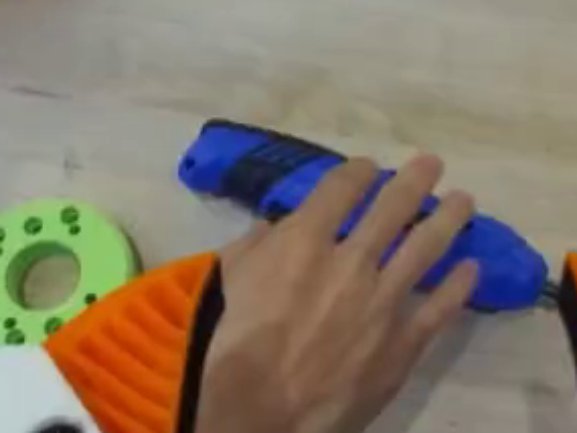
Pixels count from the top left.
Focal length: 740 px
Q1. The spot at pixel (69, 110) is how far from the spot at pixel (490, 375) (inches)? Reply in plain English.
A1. Estimated: 11.8 inches.

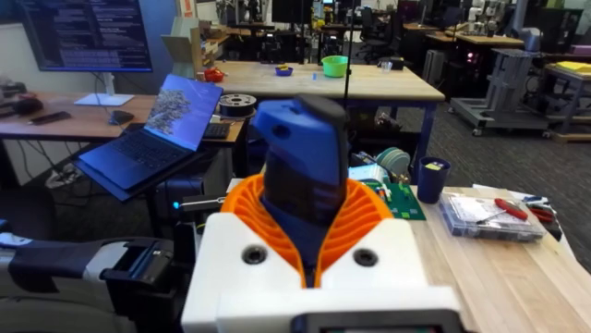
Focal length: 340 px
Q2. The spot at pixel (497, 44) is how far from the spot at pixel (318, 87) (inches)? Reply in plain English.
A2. Estimated: 113.5 inches.

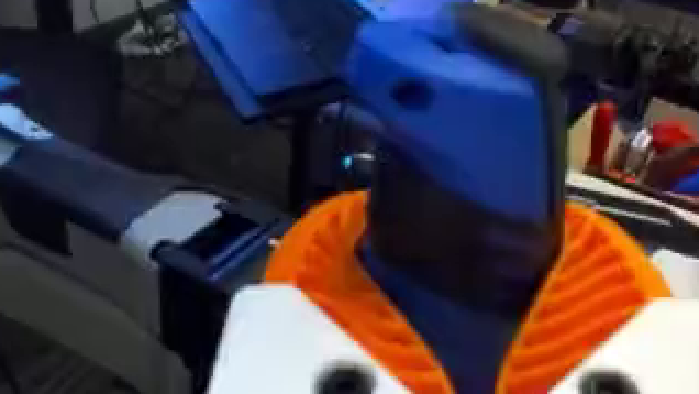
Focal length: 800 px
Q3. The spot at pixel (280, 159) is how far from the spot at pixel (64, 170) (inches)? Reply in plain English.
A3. Estimated: 78.3 inches.

